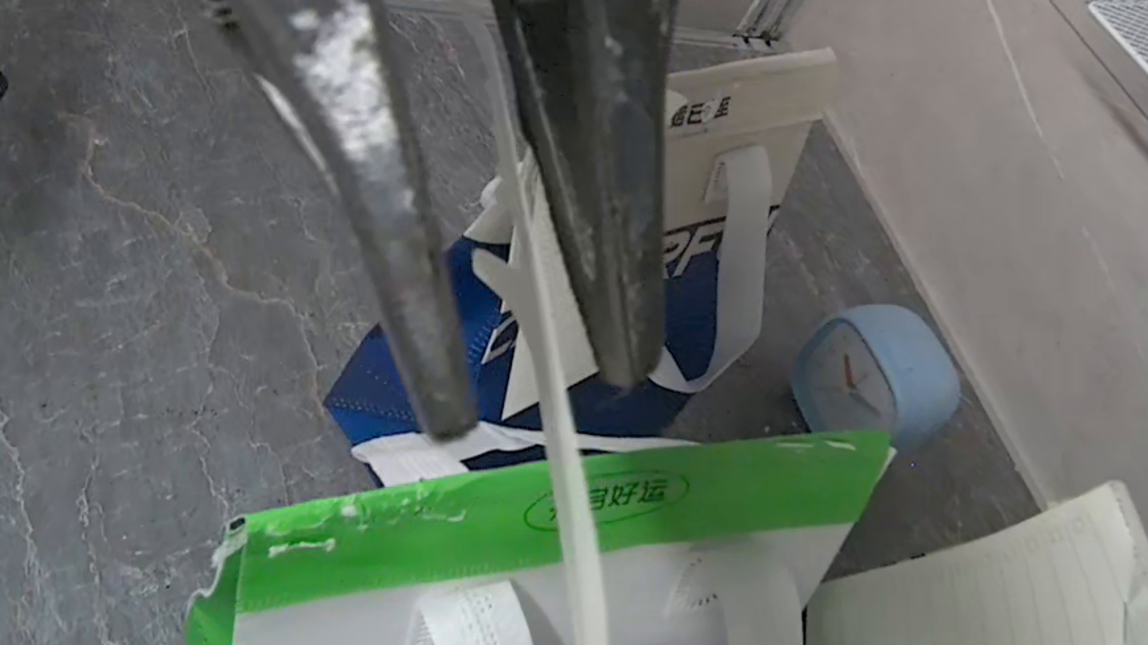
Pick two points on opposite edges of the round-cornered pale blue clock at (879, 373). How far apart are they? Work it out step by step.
Actual size ≈ 11.0 cm
Edges: (797, 357), (961, 389)
Apparent size = sqrt((961 - 797)^2 + (389 - 357)^2) = 167 px
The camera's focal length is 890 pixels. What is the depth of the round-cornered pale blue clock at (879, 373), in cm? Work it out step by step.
Distance = focal length * actual size / apparent size = 890 * 11.0 / 167 = 58.6 cm
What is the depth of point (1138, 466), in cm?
64.4
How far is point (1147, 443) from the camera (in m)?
0.639
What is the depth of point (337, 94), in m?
0.088
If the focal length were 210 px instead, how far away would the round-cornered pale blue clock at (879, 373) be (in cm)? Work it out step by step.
Distance = focal length * actual size / apparent size = 210 * 11.0 / 167 = 13.8 cm
